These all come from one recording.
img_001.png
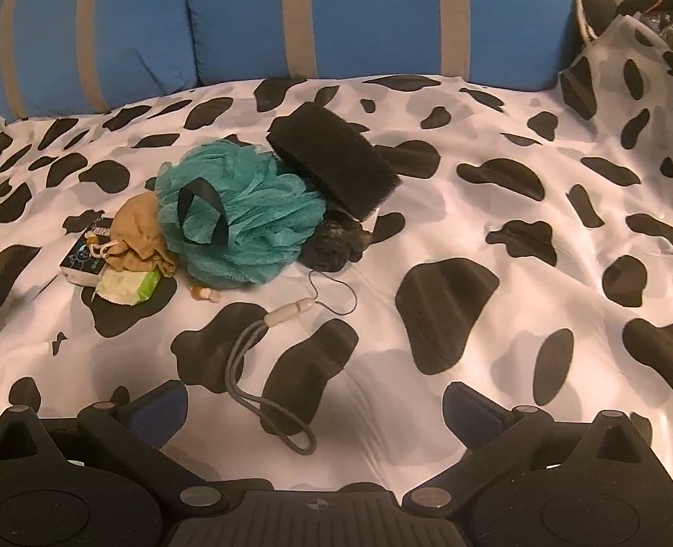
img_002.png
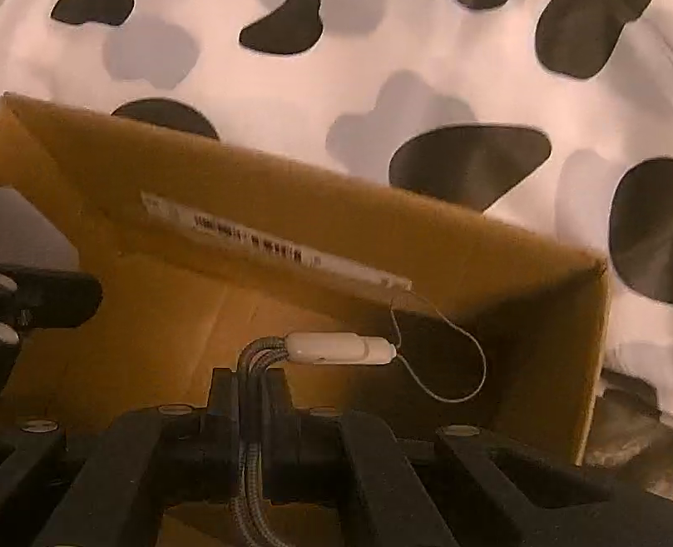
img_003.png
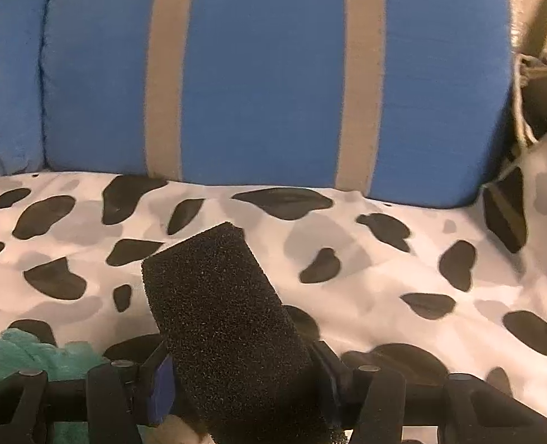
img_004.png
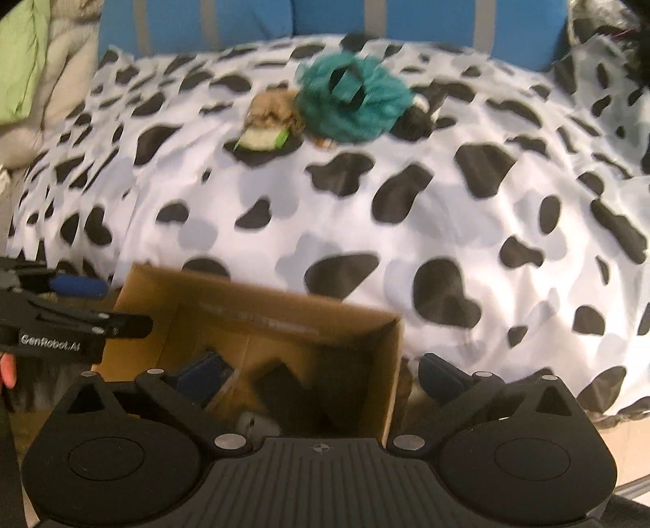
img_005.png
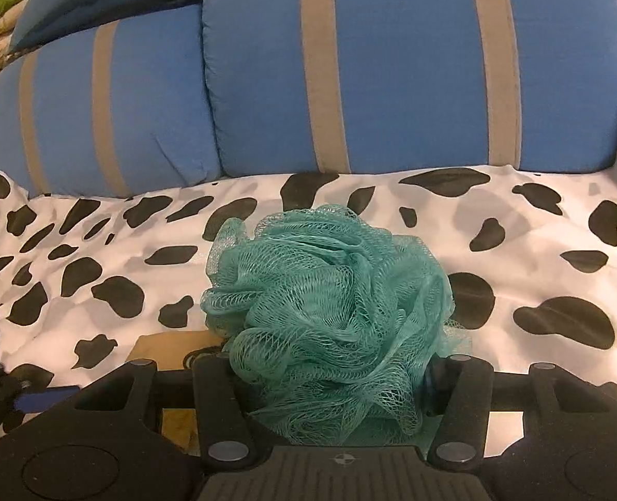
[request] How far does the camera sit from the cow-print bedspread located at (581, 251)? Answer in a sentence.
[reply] I'd say 0.286m.
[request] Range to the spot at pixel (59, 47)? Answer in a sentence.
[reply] The spot at pixel (59, 47) sits about 0.536m away.
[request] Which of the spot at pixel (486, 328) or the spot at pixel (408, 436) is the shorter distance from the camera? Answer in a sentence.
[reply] The spot at pixel (408, 436) sits closer.
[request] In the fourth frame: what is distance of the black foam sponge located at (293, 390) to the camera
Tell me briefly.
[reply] 0.325m.
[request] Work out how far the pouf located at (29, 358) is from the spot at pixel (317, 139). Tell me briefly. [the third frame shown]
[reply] Just about 0.360m.
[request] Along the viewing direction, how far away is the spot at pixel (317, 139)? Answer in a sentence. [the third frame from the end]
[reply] Its depth is about 0.453m.
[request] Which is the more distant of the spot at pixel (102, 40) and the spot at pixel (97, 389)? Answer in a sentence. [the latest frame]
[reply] I'd go with the spot at pixel (102, 40).
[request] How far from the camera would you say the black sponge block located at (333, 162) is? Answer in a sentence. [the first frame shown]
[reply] The camera is 0.253m from the black sponge block located at (333, 162).
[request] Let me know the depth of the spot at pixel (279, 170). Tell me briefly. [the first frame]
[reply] Somewhere near 0.255m.
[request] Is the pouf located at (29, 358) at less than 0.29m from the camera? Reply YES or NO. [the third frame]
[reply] YES
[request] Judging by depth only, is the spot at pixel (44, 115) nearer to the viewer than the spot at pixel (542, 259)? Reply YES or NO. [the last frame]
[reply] NO
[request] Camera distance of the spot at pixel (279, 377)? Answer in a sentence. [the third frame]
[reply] Its depth is about 0.114m.
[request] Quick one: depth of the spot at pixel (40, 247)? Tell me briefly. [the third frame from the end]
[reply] Somewhere near 0.391m.
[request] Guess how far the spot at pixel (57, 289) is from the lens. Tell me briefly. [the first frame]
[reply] 0.304m or so.
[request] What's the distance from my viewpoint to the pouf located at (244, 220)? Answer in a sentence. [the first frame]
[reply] Its depth is about 0.238m.
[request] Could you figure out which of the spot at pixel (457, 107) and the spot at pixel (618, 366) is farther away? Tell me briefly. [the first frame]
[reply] The spot at pixel (457, 107), I'd say.
